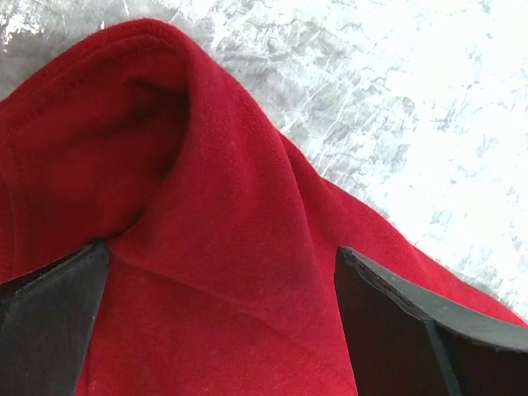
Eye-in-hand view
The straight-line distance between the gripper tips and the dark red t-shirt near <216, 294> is 2 cm.
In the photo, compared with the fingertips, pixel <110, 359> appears lower.
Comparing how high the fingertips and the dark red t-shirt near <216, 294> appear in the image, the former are higher.
